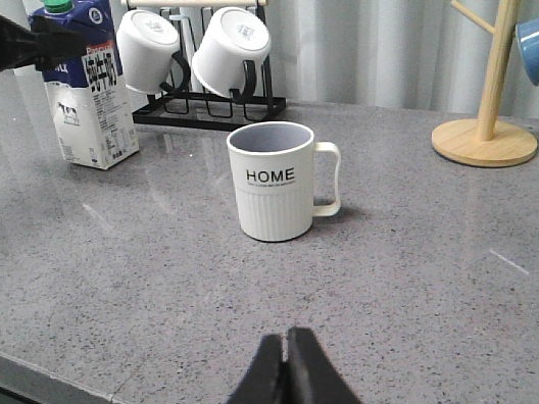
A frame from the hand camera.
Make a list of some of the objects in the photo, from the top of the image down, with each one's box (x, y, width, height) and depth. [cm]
wooden mug stand: [432, 0, 105, 167]; 60.1 cm
black dish rack: [133, 2, 153, 129]; 82.9 cm
white mug: [192, 7, 79, 93]; 65.5 cm
white mug: [116, 10, 74, 85]; 68.6 cm
white mug: [227, 121, 114, 121]; 41.6 cm

